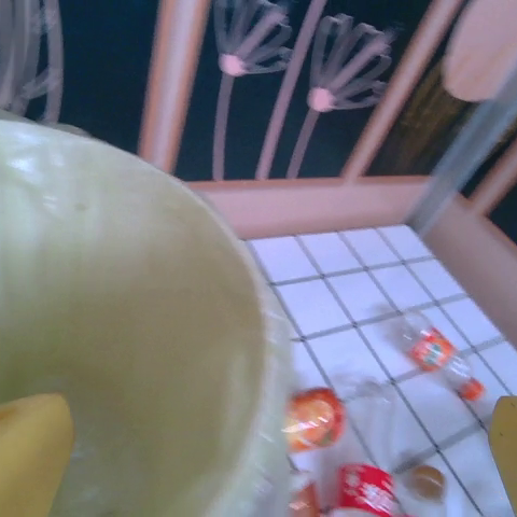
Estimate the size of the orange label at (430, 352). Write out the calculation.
Actual size ≈ 5.4 cm
Endpoints: (418, 365), (445, 338)
Apparent size = √((445 − 418)² + (365 − 338)²) = 38 px
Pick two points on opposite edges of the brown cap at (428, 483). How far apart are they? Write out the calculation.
Actual size ≈ 3.9 cm
Endpoints: (407, 483), (444, 483)
Apparent size = 444 − 407 = 37 px
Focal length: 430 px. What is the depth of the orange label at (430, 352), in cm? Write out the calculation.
Depth = focal length × actual size ÷ apparent size = 430 × 5.4 ÷ 38 = 61.1 cm
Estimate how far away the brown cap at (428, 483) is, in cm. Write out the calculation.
Depth = focal length × actual size ÷ apparent size = 430 × 3.9 ÷ 37 = 45.3 cm
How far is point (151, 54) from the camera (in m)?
0.428
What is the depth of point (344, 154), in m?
0.685
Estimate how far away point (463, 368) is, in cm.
64.1
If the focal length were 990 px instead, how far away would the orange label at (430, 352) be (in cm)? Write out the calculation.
Depth = focal length × actual size ÷ apparent size = 990 × 5.4 ÷ 38 = 140.7 cm
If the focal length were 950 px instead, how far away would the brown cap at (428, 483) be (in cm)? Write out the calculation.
Depth = focal length × actual size ÷ apparent size = 950 × 3.9 ÷ 37 = 100.1 cm
